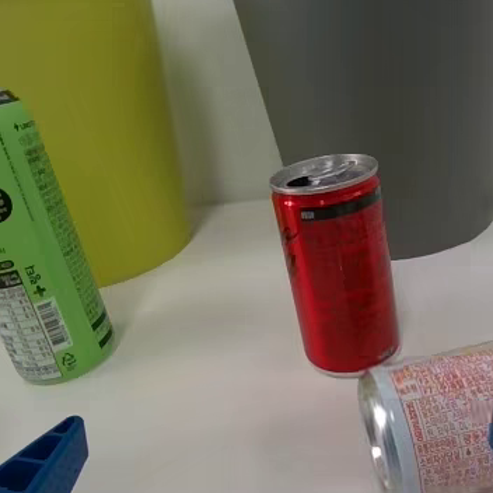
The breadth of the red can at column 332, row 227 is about 50 millimetres.
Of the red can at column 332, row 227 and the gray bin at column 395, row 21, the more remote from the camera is the gray bin.
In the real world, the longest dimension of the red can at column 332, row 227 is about 112 millimetres.
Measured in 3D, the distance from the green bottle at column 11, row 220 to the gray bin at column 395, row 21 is 243 millimetres.
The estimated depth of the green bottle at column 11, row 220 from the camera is 286 millimetres.
